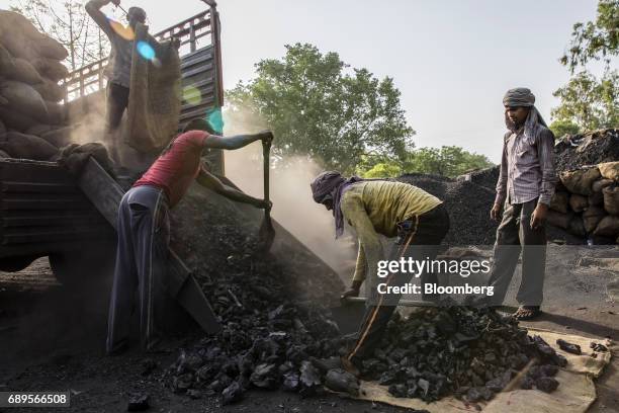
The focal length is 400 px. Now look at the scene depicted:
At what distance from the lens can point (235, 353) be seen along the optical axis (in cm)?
271

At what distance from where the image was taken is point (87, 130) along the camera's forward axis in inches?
221

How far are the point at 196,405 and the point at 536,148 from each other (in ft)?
10.9

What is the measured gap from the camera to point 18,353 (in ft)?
10.8

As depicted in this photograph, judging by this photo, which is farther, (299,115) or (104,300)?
(299,115)

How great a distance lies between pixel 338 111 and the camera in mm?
21609

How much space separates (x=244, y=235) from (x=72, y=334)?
1.80 metres

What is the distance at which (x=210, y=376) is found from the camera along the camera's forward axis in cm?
248

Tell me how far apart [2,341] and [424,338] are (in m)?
3.63

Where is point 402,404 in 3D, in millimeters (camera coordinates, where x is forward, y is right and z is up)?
(2182, 506, -1080)

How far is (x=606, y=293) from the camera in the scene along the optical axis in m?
4.14

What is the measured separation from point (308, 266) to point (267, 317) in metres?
0.98

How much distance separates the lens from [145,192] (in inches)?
117

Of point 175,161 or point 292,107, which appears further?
point 292,107

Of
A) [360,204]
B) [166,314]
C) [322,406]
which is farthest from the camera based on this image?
[166,314]

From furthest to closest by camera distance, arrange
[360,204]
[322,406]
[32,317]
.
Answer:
[32,317] → [360,204] → [322,406]

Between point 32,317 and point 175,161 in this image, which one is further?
point 32,317

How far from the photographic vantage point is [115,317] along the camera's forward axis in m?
2.98

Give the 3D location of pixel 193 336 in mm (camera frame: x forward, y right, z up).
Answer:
(3094, -897, -1007)

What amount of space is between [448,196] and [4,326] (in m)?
7.11

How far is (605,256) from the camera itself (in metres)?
5.60

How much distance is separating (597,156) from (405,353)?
24.3ft

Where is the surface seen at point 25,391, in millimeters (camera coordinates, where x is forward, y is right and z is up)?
(2572, -1828, -1189)
